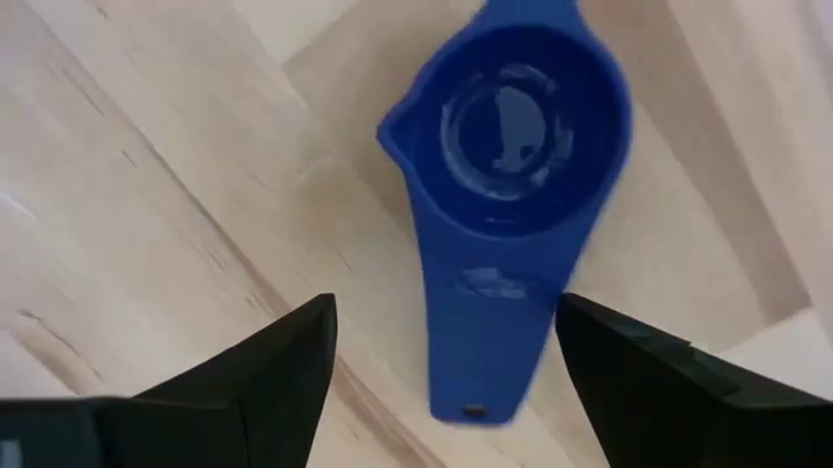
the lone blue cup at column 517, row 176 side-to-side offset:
right: 18 millimetres
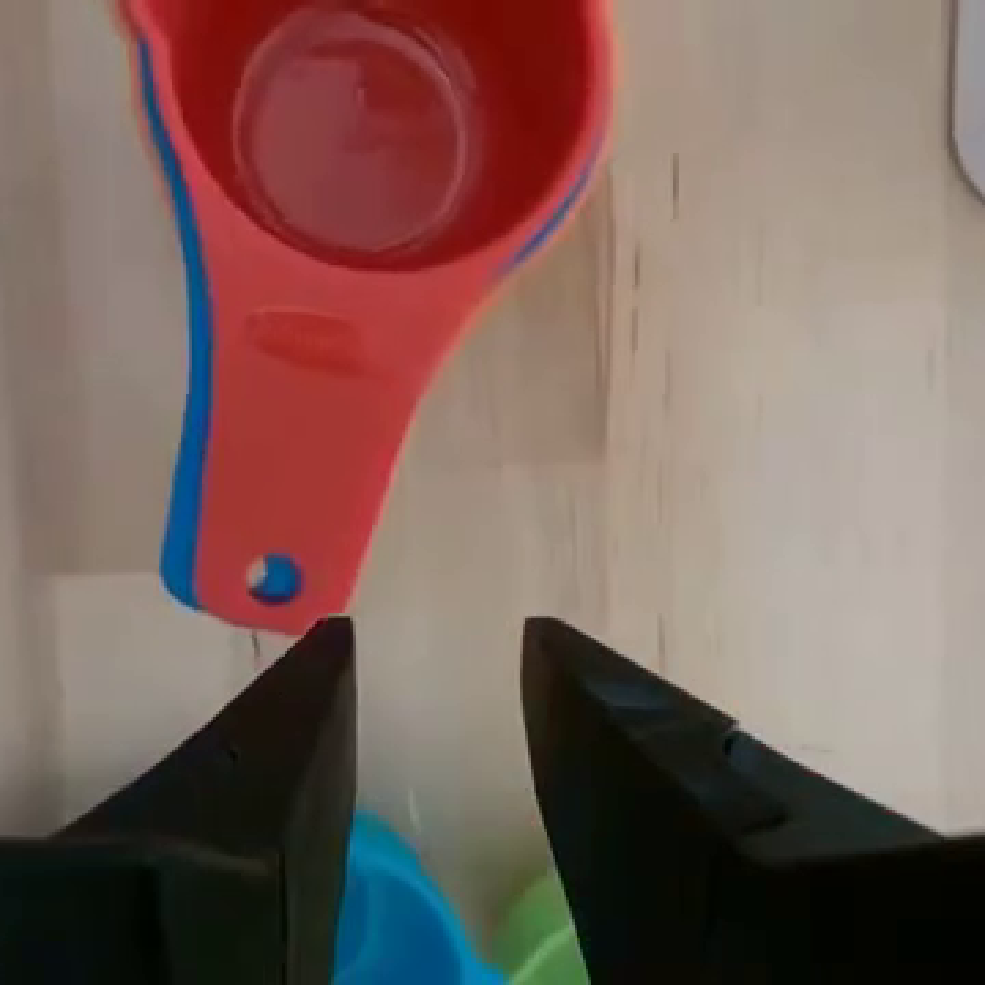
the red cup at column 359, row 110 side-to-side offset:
left: 12 millimetres
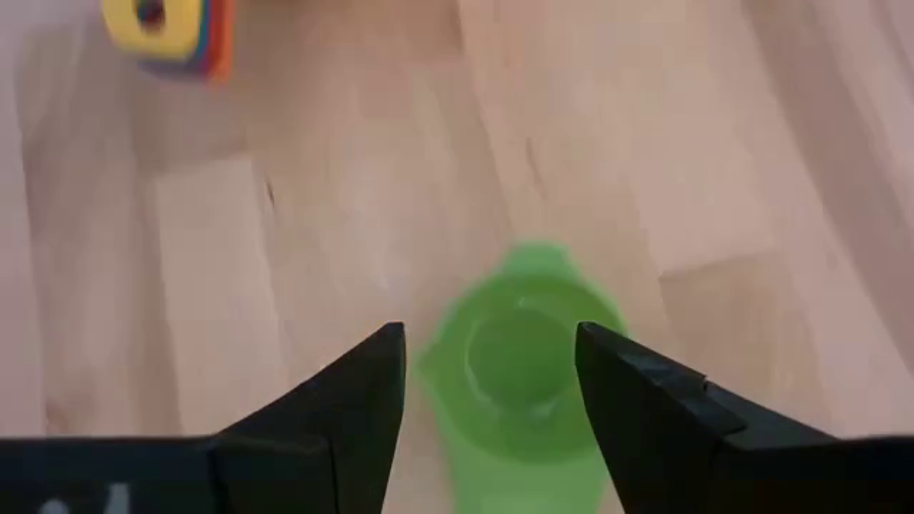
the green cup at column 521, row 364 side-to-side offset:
right: 11 millimetres
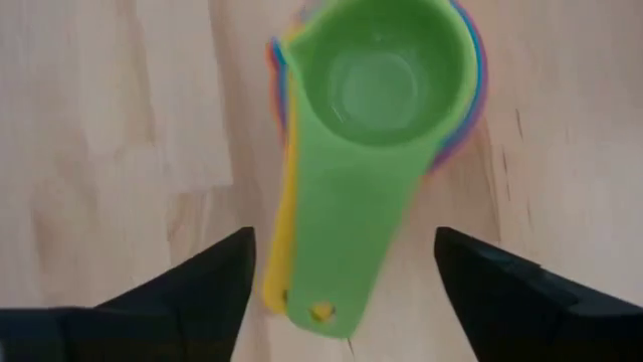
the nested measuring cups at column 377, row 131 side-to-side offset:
right: 12 millimetres
